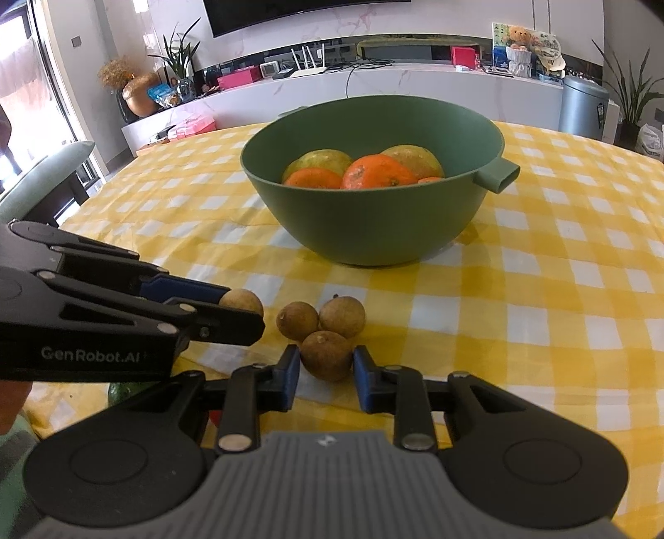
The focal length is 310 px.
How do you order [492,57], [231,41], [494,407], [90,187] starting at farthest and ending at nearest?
[90,187]
[231,41]
[492,57]
[494,407]

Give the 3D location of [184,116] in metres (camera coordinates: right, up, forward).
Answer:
(-0.980, 1.112, 1.755)

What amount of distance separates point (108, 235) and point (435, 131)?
415 millimetres

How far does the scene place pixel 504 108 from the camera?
47.85 inches

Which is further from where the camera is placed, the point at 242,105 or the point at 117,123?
the point at 117,123

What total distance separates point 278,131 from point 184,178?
229 millimetres

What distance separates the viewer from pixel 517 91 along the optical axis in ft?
3.682

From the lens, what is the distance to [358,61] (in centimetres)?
147.7

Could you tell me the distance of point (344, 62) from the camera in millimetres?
1485

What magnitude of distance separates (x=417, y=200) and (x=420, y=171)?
3.04 inches

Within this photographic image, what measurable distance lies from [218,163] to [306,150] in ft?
0.678

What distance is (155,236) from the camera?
1.008 feet

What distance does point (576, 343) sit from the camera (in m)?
0.145

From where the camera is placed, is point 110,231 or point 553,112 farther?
point 553,112

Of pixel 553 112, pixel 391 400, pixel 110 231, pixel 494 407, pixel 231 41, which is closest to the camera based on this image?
pixel 494 407

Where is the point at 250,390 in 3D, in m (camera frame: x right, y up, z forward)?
(-0.022, -0.032, 0.084)

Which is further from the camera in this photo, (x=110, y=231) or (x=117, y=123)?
(x=117, y=123)

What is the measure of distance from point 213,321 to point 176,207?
0.929ft

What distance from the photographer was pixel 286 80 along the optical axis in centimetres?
144.3

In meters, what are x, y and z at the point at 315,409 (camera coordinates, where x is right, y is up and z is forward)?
(-0.007, -0.069, 0.156)

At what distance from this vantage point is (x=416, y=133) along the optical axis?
0.272 meters

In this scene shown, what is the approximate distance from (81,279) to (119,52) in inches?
112.87

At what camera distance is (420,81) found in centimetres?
127.2
